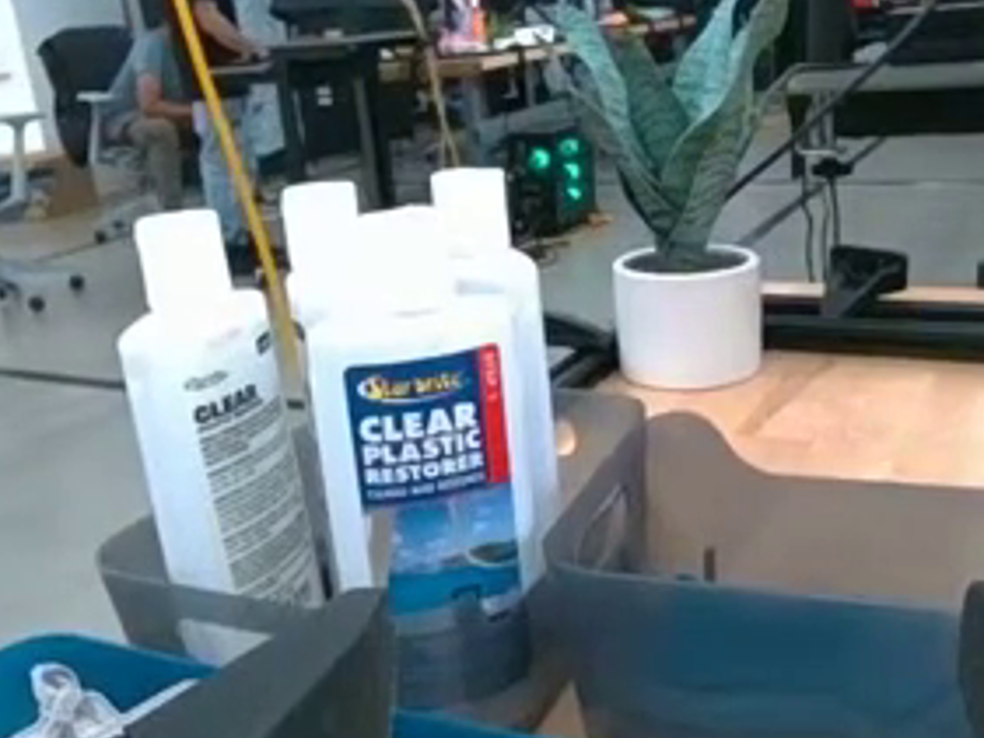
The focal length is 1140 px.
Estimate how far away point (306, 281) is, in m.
0.36
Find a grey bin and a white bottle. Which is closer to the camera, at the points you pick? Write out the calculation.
Grey bin: pixel (810, 550), depth ≈ 44.8 cm
White bottle: pixel (481, 183), depth ≈ 40.6 cm
Comparison: 40.6 < 44.8
Answer: white bottle
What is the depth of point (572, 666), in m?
0.35
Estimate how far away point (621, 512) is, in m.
0.42
